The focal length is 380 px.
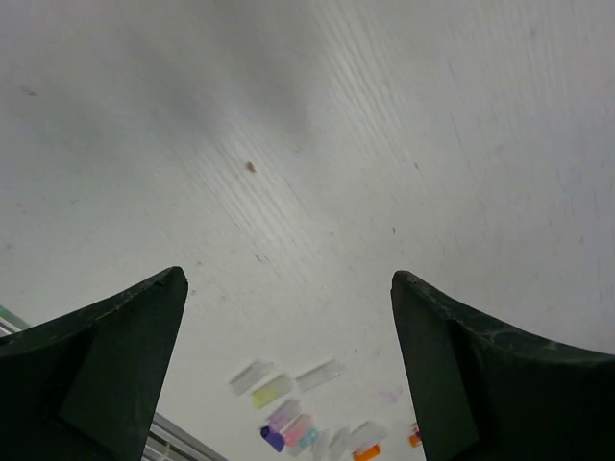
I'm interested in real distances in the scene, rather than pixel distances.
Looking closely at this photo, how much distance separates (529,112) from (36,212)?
0.303 metres

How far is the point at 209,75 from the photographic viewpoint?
0.196 m

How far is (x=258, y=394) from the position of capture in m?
0.343

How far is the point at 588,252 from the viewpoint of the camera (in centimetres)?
28.4

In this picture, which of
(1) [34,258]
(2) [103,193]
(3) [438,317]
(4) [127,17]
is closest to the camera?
(3) [438,317]

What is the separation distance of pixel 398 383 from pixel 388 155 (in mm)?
229

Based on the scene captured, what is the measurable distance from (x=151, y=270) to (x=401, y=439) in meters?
0.326

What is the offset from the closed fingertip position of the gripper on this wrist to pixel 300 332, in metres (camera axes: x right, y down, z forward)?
(0.005, 0.063, 0.155)

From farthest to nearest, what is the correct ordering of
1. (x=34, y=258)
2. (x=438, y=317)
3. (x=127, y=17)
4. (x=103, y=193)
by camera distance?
(x=34, y=258) → (x=103, y=193) → (x=127, y=17) → (x=438, y=317)

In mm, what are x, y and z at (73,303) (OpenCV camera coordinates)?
(-163, 49, 269)

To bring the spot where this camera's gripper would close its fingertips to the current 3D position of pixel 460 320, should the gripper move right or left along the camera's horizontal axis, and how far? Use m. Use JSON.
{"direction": "right", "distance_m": 0.044}

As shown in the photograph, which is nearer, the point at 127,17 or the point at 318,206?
the point at 127,17

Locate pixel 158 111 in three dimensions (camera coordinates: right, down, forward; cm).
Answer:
(-7.7, -6.6, 20.4)

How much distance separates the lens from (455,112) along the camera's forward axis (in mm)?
217

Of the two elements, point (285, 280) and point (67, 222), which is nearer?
point (67, 222)

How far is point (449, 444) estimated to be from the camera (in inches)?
3.58

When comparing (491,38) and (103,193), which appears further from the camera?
(103,193)

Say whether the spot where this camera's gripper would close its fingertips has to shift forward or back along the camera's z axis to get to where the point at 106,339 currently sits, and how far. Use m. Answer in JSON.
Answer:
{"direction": "back", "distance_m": 0.058}

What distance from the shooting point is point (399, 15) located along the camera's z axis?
188mm

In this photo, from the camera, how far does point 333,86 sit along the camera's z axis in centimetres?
20.4

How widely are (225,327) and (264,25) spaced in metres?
0.211

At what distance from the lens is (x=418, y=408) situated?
116 millimetres

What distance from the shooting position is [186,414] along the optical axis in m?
0.350

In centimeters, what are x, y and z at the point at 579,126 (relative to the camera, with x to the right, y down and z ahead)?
(17.1, -6.6, 22.8)

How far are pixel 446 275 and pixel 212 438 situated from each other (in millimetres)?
278

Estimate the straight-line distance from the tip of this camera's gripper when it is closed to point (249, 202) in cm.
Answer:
9.9
